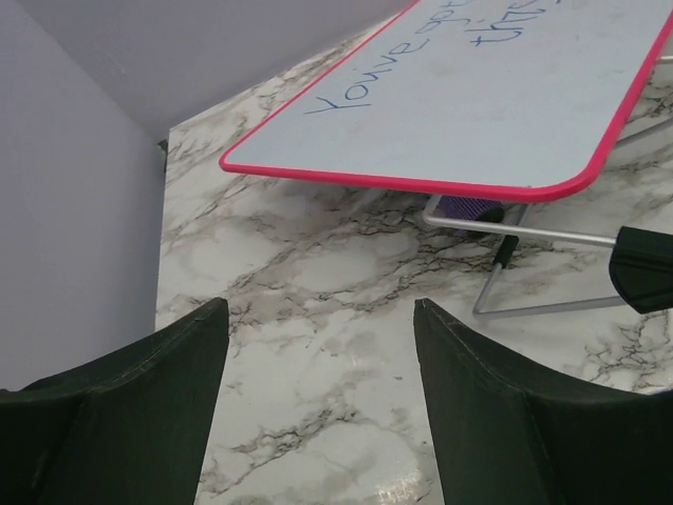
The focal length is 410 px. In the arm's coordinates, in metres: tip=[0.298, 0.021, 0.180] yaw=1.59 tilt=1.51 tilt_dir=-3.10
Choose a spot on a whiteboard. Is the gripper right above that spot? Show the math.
Whiteboard: pixel (487, 99)
Spot straight below the gripper: (423, 420)
Error right in the picture ≈ 0.086 m
Error up in the picture ≈ 0.163 m
Picture right, in the arm's axes = (cos(yaw), sin(yaw)) = (cos(1.59), sin(1.59)) = (-0.019, 1.000)
Picture up, in the arm's axes = (-sin(yaw), cos(yaw)) = (-1.000, -0.019)
Move = error right · picture right + error up · picture up = 0.086 · (-0.019, 1.000) + 0.163 · (-1.000, -0.019) = (-0.165, 0.083) m
Goal = tip + move = (0.298, 0.021) + (-0.165, 0.083) = (0.133, 0.104) m
Distance to move = √((-0.165)² + 0.083²) = 0.185 m
Lined up (within 0.02 m)? 0.185 ≥ 0.02, so no
